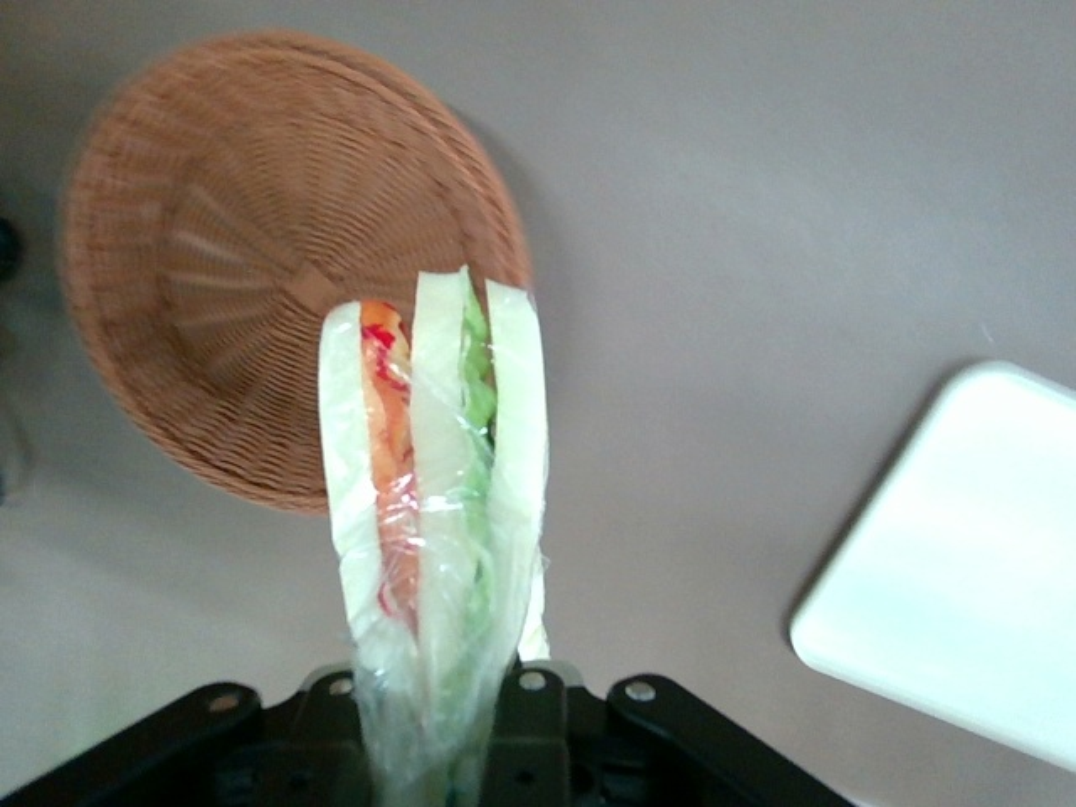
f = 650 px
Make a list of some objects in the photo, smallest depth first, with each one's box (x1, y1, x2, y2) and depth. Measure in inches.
1. brown wicker basket: [64, 32, 530, 513], 16.8 in
2. white rectangular tray: [790, 363, 1076, 770], 19.6 in

